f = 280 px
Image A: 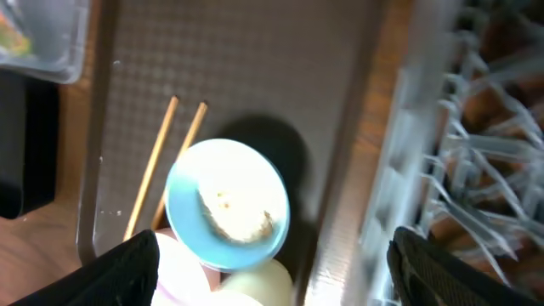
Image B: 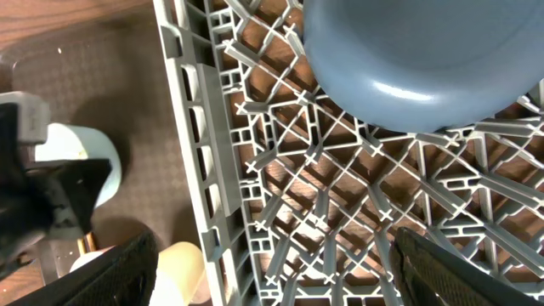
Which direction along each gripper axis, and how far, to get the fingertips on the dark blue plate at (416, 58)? 100 mm to the right, 51 mm up and 127 mm forward
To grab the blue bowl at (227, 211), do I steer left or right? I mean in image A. left
